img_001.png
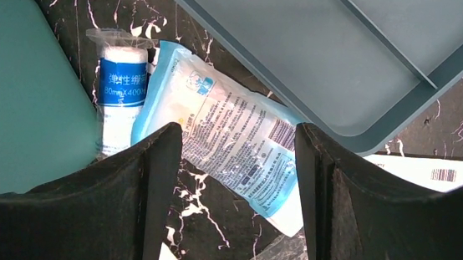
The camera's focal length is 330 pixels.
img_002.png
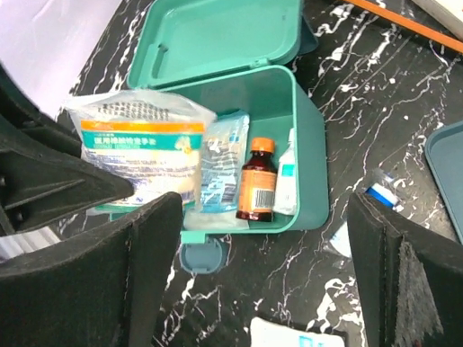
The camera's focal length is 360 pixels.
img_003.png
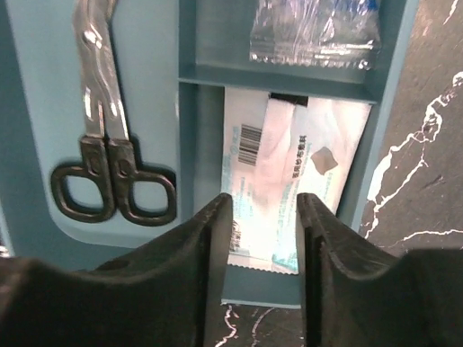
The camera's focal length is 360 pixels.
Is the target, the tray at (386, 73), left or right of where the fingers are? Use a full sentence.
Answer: In the photo, the tray at (386, 73) is found to the right of the gripper.
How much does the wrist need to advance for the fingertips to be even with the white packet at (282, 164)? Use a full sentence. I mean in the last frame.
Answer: The forward offset of the white packet at (282, 164) from the gripper's fingertips along the gripper's pointing direction is 2.1 cm.
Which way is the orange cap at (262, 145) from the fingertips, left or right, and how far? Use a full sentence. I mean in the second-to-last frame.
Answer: The sideways correction needed to align the end effector with the orange cap at (262, 145) is 1.2 cm to the left.
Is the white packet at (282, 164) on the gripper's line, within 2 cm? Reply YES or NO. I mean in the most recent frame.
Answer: YES
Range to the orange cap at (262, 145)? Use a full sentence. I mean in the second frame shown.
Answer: Along the camera's viewing axis, the orange cap at (262, 145) is 42.4 cm out.
